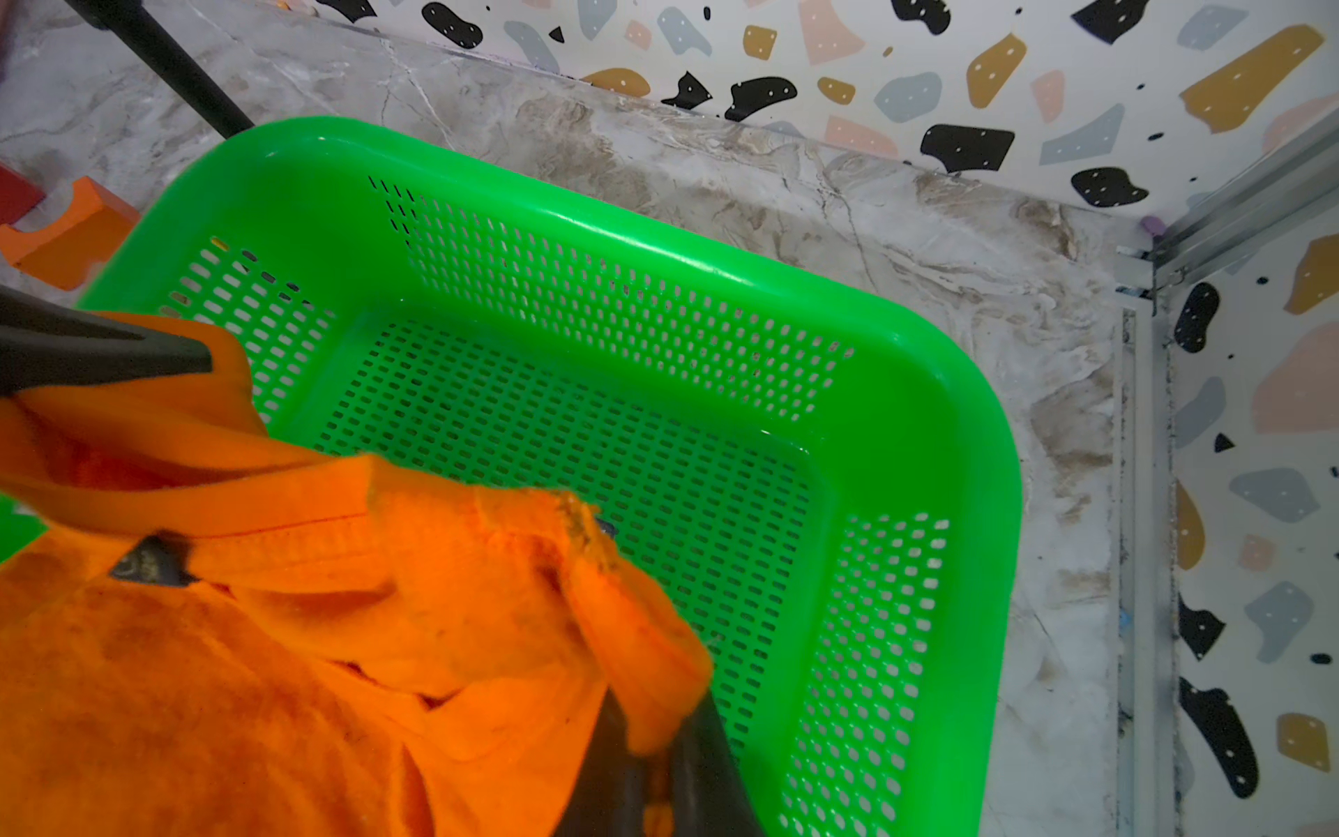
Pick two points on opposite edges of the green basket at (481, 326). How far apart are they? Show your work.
True size ≈ 36.8 cm
Edge pixels: (259, 127), (995, 689)
Apparent size = sqrt((995 - 259)^2 + (689 - 127)^2) = 926 px
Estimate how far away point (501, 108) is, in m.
0.35
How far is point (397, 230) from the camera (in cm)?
25.2
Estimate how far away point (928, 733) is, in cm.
15.5
